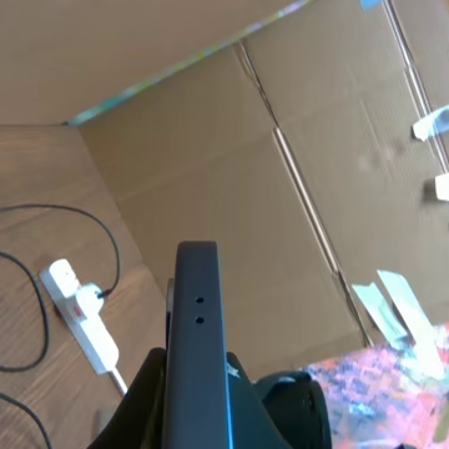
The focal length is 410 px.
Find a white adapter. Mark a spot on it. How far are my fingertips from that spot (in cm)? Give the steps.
Where the fingertips would meet: pixel (195, 368), depth ≈ 9.5 cm
White adapter: pixel (77, 298), depth ≈ 65.1 cm
Ahead = object depth - fingertip depth = 65.1 - 9.5 = 55.6 cm
Right of the fingertips ≈ -19.5 cm
Down from the fingertips ≈ 8.5 cm
Distance = sqrt(ahead^2 + right^2 + down^2) = sqrt(55.6^2 + (-19.5)^2 + 8.5^2) = 59.5 cm
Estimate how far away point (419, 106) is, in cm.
87.2
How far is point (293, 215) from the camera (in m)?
0.964
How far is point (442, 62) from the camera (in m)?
0.856
